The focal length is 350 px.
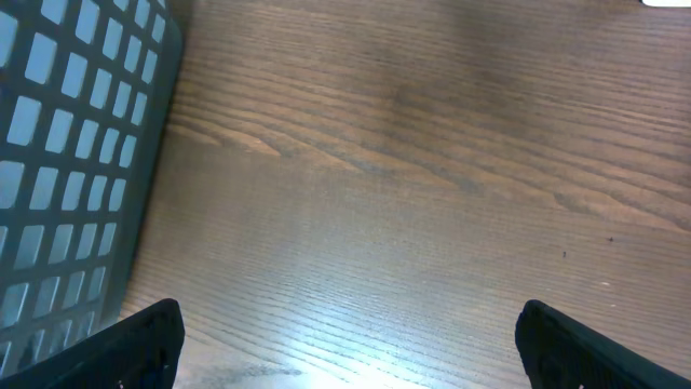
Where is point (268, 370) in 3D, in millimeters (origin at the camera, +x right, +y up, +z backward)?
(-71, -156, -312)

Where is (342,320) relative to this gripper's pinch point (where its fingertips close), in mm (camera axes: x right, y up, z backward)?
(-3, -76, -213)

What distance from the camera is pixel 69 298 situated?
25.6 cm

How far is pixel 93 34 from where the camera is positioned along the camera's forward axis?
229mm

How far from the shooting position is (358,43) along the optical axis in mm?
329

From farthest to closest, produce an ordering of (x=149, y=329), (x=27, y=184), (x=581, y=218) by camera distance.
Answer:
(x=581, y=218) > (x=27, y=184) > (x=149, y=329)

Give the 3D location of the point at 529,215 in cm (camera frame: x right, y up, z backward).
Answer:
(15.4, -1.6, -29.7)

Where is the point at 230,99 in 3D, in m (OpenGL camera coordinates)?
(-0.114, 0.093, -0.340)

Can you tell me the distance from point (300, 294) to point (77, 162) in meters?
0.197

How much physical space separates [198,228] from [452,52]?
0.288 m

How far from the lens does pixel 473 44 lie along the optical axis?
316mm

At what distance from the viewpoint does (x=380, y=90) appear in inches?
12.69

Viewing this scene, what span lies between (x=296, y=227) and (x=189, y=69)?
19.2 cm

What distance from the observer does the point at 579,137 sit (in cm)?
29.7

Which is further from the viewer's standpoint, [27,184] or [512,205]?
[512,205]

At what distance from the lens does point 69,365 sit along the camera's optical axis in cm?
6.1

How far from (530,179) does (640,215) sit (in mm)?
91

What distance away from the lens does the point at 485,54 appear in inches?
12.34

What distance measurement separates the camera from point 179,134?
1.125 feet

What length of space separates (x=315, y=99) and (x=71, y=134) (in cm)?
18.9

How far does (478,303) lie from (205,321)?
0.246 m

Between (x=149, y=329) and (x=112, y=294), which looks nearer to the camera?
(x=149, y=329)

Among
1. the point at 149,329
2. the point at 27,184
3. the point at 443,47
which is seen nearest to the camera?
the point at 149,329

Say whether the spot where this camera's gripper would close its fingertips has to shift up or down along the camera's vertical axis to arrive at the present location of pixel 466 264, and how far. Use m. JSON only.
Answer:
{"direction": "down", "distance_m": 0.024}

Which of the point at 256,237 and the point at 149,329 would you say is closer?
the point at 149,329

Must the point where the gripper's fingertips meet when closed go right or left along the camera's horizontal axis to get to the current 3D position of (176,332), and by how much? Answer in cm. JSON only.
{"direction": "left", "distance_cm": 4.7}

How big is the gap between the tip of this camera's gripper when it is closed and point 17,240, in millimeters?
223
